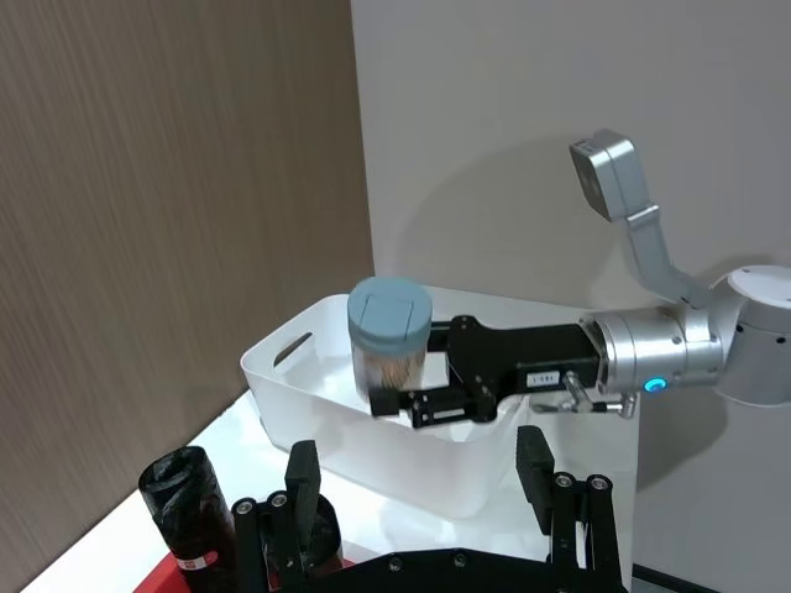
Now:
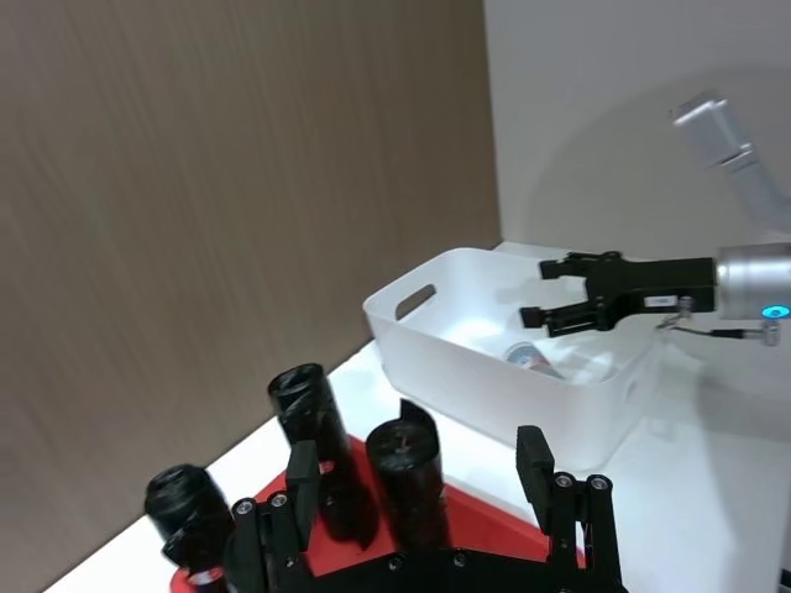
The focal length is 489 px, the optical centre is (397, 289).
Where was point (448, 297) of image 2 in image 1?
[327, 345]
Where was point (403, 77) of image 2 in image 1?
[278, 120]
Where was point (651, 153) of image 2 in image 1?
[509, 203]
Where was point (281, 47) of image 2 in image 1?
[144, 87]
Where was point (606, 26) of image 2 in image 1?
[468, 87]
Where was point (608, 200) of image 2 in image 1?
[473, 243]
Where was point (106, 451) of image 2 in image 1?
out of view
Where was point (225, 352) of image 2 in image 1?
[77, 427]
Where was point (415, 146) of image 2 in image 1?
[290, 189]
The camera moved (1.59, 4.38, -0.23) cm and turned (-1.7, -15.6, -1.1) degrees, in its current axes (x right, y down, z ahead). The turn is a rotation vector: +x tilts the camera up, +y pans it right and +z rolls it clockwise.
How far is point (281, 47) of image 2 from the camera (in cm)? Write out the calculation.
Same point in image 1: (144, 87)
Lens distortion: small
Corrected for the turn = (144, 87) rotated by (1.7, 15.6, 1.1) degrees = (297, 86)
Disparity in y = 86 - 47 = 39 px
Pixels from centre = 86 - 289 = -203 px
Depth = (focal length * move down - pixels from centre * move ahead) / disparity = (489 * 4.38 - (-203) * (-0.23)) / 39 = (2141.82 - 46.69) / 39 = 2095.13 / 39 = 53.7 cm
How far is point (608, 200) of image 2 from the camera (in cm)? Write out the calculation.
Same point in image 1: (473, 243)
Lens distortion: small
Corrected for the turn = (473, 243) rotated by (1.7, 15.6, 1.1) degrees = (621, 227)
Disparity in y = 227 - 200 = 27 px
Pixels from centre = 227 - 289 = -62 px
Depth = (focal length * move down - pixels from centre * move ahead) / disparity = (489 * 4.38 - (-62) * (-0.23)) / 27 = (2141.82 - 14.26) / 27 = 2127.56 / 27 = 78.8 cm
